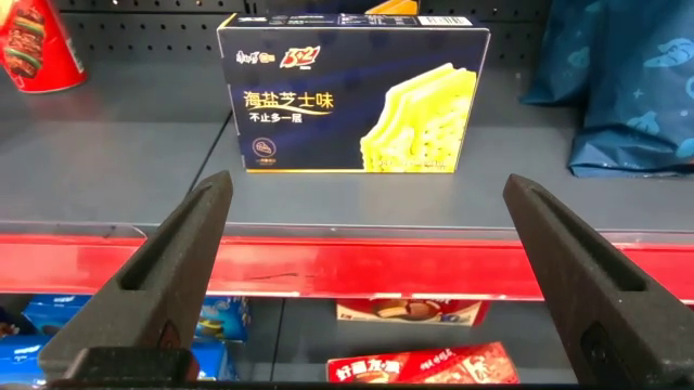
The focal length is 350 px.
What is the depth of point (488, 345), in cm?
49.5
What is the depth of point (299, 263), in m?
0.234
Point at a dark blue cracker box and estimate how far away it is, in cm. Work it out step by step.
Pixel: (352, 98)
Opposite edges: (229, 92), (475, 92)
Span in pixels = 475 − 229 = 246 px
Physical span ≈ 16.6 cm
Distance = focal length × physical span ÷ span in pixels = 350 × 16.6 ÷ 246 = 23.6 cm
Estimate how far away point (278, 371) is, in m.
0.580
